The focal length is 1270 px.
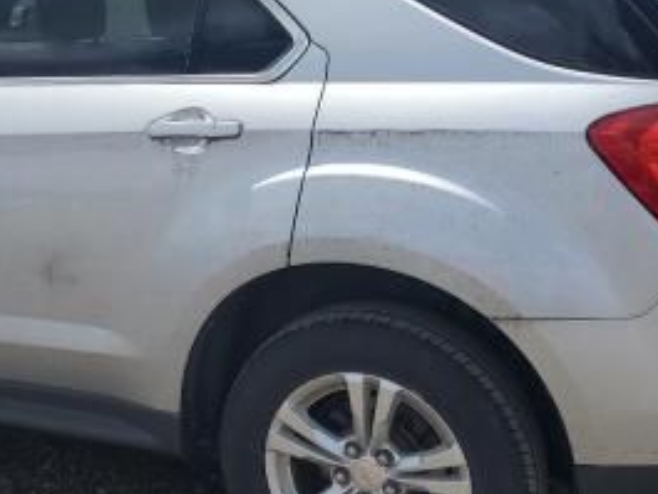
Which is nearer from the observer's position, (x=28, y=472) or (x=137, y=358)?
(x=137, y=358)

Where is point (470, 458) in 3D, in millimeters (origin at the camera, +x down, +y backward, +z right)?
(477, -2991, 315)

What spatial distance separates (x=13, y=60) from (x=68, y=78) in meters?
0.22

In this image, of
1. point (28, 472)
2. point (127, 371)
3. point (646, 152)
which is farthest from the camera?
point (28, 472)

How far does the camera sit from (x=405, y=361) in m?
2.99

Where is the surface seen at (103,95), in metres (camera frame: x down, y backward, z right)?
(-0.40, -3.28, -0.59)

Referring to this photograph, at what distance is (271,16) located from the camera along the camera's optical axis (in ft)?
10.4

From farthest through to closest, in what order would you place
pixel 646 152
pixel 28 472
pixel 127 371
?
pixel 28 472 → pixel 127 371 → pixel 646 152

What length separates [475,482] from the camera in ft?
9.84

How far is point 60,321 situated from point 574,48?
4.86 feet

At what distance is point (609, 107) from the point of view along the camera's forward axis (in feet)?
9.37

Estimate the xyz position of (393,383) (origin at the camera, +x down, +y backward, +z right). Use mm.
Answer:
(314, -3009, 145)

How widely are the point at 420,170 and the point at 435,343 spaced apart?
40 cm

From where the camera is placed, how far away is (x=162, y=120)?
125 inches

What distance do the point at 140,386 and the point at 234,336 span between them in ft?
0.93

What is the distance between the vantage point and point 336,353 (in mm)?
3042

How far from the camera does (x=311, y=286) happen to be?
3.21 m

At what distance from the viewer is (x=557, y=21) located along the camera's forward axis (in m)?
2.98

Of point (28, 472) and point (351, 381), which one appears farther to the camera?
point (28, 472)

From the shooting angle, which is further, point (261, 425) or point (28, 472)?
point (28, 472)

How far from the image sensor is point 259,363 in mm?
3140

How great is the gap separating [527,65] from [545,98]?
0.10 metres

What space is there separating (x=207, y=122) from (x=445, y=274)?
70cm
